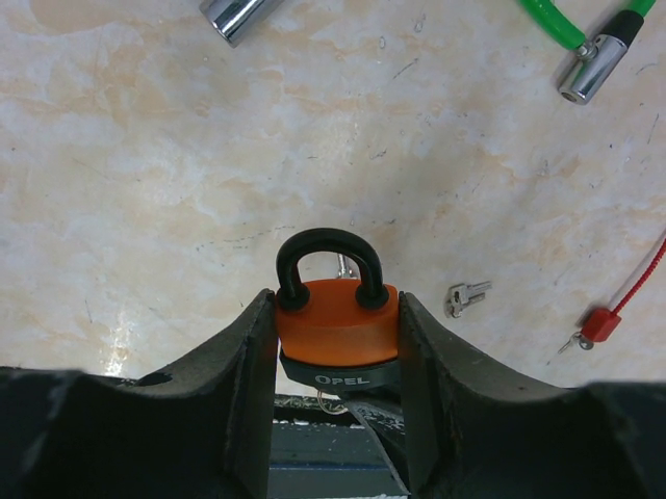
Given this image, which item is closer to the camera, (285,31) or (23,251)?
(285,31)

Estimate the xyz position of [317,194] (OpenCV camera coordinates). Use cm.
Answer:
(-1.4, -3.8, 28.0)

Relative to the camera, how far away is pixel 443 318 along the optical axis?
0.37 metres

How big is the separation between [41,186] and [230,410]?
226 mm

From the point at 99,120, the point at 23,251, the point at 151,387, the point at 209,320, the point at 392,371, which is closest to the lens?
the point at 151,387

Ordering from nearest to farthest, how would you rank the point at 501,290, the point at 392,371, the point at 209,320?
the point at 392,371, the point at 209,320, the point at 501,290

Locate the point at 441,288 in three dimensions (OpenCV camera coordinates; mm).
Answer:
(90, 33, 354)

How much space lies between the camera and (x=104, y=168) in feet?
0.77

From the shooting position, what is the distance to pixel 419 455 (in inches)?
3.99

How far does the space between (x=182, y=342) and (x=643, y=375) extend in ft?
1.88

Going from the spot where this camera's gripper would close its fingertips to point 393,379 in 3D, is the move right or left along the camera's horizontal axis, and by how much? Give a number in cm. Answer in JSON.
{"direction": "right", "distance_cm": 2.0}

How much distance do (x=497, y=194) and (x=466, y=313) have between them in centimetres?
11.8

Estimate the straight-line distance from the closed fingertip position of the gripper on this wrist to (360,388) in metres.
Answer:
0.03

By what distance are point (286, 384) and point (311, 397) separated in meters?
0.04

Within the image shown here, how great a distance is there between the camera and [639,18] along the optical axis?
25.7cm

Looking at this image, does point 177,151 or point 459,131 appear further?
point 459,131

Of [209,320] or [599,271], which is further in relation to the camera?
[599,271]

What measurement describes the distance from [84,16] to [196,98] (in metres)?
0.06

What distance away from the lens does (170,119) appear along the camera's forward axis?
0.760 feet

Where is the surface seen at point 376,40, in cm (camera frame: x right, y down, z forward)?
(2.2, -12.5, 23.9)

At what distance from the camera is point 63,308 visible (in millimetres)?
272

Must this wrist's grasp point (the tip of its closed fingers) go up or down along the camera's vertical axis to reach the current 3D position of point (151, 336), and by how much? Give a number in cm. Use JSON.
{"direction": "down", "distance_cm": 4.5}

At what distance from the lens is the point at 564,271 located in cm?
38.5

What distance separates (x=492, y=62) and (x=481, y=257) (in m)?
0.15

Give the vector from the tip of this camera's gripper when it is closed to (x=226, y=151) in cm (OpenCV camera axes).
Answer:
(-7.0, -8.0, 10.0)

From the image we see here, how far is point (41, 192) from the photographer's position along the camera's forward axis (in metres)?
0.23

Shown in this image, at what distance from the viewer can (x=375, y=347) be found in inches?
5.46
